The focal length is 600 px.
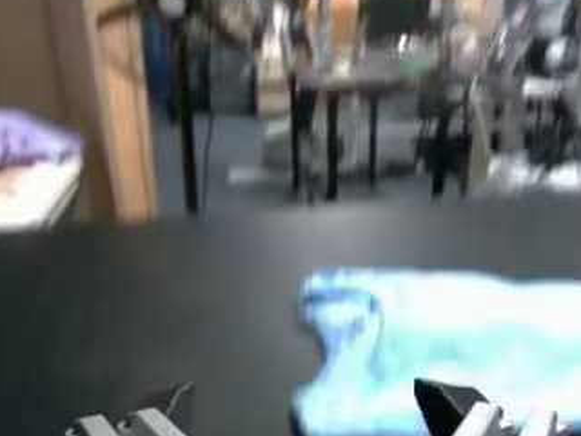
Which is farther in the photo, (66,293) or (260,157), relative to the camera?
(260,157)

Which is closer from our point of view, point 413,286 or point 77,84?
point 413,286

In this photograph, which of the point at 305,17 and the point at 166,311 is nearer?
the point at 166,311

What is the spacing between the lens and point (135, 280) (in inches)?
23.78

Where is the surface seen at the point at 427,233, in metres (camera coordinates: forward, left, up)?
(0.709, -0.162, -0.019)

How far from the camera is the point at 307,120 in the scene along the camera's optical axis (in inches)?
170.35

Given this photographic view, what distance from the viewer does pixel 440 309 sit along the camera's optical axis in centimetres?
44.9

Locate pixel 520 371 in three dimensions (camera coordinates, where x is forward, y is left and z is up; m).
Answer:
(0.401, -0.156, -0.104)

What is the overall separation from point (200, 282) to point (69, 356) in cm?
16.1

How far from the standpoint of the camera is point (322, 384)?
417 mm

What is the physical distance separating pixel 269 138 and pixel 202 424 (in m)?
4.031

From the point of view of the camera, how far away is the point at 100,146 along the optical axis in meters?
1.169

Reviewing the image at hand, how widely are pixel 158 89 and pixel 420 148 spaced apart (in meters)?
3.849

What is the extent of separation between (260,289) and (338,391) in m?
0.188

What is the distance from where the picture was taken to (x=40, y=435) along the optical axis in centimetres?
37.9

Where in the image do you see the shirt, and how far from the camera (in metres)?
(538, 355), 0.407 metres

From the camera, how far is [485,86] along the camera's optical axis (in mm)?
1799

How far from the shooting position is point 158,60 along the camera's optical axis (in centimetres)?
707.7
